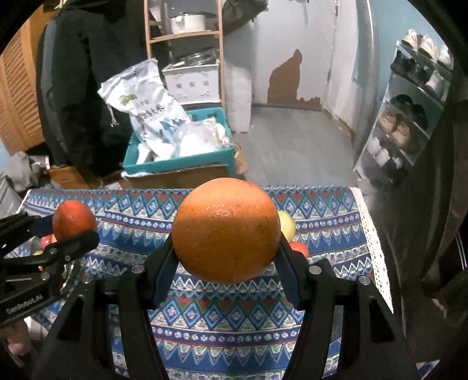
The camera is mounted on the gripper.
Q1. Jaw opening for the larger orange near (226, 231)?
1. 4 inches
2. 9 inches
3. 2 inches
4. 6 inches
A1. 3

Q2. farther from camera: the larger orange near (226, 231) or the yellow-green fruit near (288, 224)?
1. the larger orange
2. the yellow-green fruit
A2. 2

